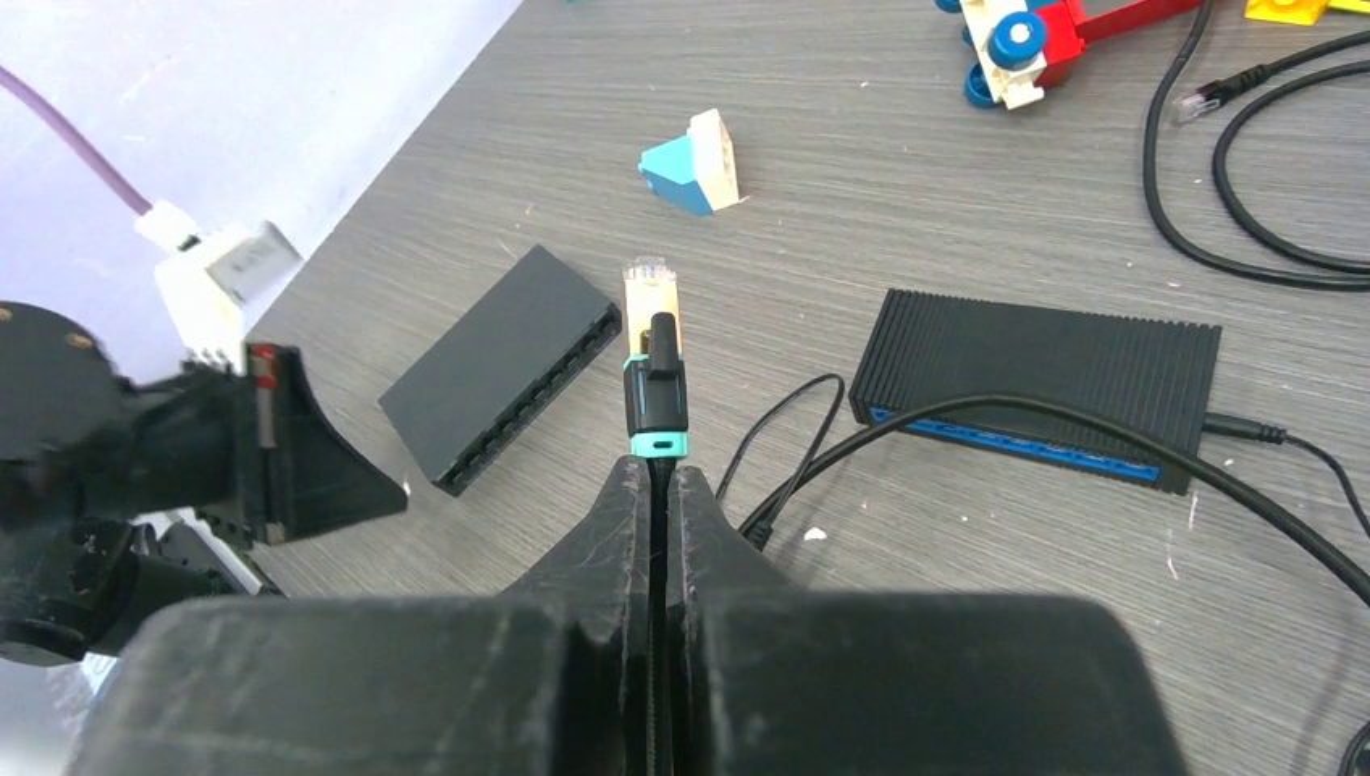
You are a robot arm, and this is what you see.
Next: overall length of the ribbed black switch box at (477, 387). 6.1 inches
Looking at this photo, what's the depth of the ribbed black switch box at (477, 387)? 17.5 inches
